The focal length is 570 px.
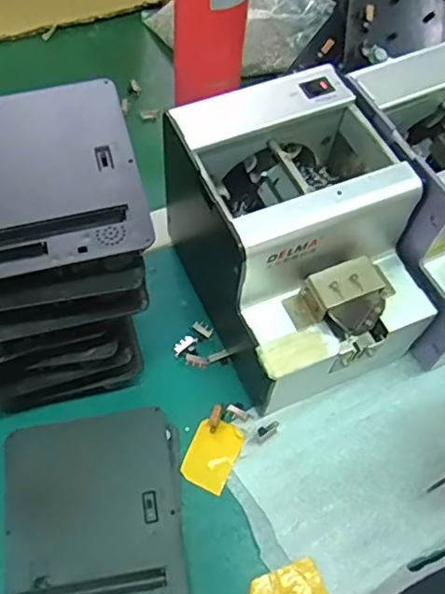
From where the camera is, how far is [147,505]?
366 millimetres

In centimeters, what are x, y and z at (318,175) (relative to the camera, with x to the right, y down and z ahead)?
(7.2, -9.1, 43.8)

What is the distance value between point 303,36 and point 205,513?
0.477 metres

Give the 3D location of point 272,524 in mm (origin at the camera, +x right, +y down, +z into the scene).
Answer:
(34, 155, 387)

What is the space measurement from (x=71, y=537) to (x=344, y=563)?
18.0 centimetres

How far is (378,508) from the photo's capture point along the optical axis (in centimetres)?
39.6

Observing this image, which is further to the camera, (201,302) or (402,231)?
(201,302)

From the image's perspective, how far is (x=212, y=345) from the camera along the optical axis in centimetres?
44.7

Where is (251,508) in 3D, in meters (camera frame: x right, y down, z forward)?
(0.019, 0.146, 0.391)

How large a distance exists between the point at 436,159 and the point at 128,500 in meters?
0.323

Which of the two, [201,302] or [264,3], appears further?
[264,3]

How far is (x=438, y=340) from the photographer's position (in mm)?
413

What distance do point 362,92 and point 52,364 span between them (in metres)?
0.271

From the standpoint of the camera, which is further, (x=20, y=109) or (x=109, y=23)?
(x=109, y=23)

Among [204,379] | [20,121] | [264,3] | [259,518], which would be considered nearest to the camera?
[20,121]

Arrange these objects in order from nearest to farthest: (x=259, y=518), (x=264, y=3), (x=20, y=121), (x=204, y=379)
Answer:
(x=20, y=121)
(x=259, y=518)
(x=204, y=379)
(x=264, y=3)

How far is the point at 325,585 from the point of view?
1.218 ft

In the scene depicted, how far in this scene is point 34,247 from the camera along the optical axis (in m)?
0.302

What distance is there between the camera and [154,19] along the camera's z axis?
2.132 ft

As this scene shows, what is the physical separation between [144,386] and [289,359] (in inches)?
4.88

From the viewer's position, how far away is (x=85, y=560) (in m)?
0.353

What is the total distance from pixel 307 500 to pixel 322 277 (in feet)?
0.509

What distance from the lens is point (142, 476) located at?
0.374 metres
